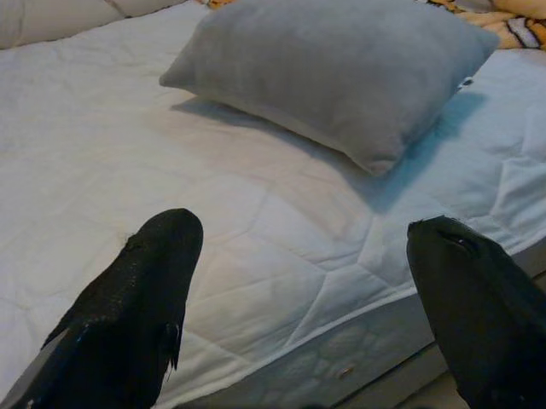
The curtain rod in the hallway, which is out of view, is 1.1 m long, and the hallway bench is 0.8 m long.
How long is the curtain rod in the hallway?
1.1 m long

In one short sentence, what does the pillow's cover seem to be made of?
It seems to be made of soft, plush fabric.

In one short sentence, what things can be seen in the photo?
A grey pillow, a white quilted mattress, some orange patterned fabric and two black gripper fingers are in view.

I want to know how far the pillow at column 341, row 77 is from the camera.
It's 14 in away.

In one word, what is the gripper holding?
Nothing

